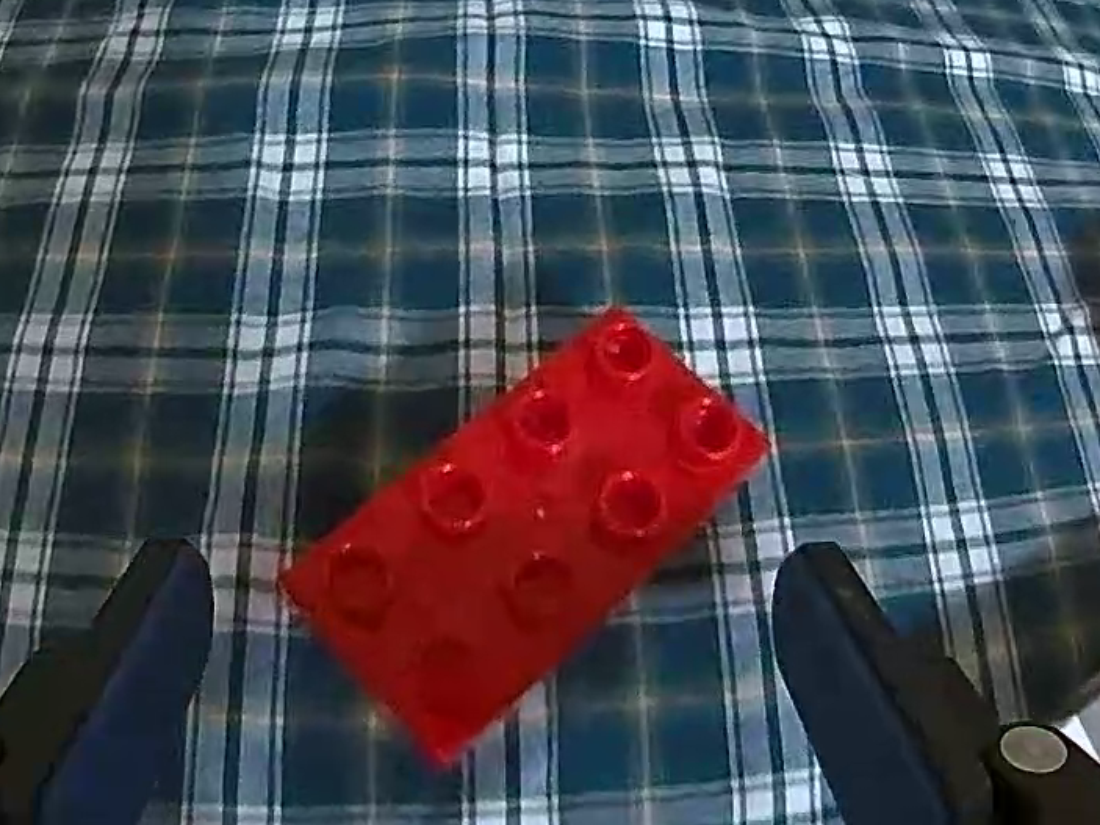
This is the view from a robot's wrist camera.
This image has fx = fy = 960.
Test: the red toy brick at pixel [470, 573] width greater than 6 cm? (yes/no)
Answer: No.
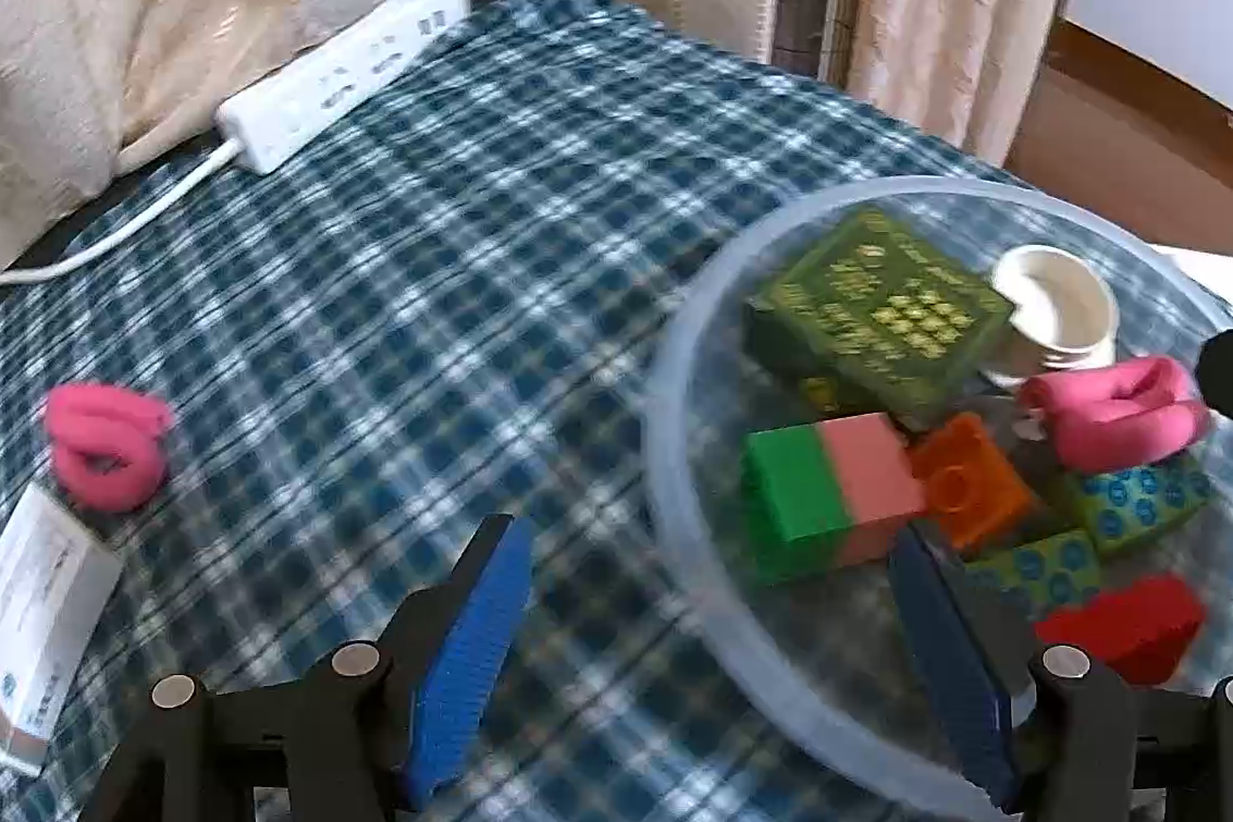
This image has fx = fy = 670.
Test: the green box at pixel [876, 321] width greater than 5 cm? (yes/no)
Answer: Yes.
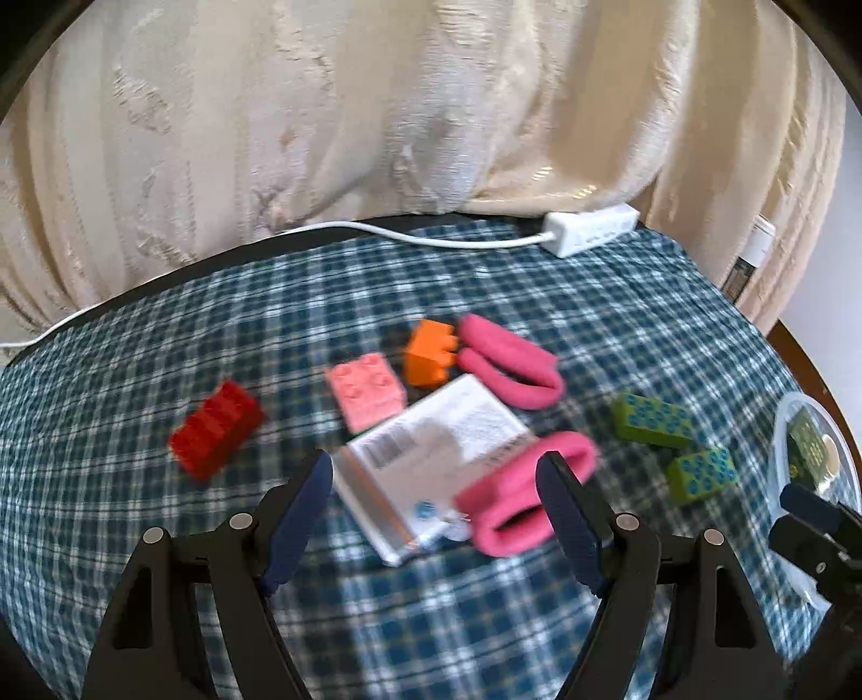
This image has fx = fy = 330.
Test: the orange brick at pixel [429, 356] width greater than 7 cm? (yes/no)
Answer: No.
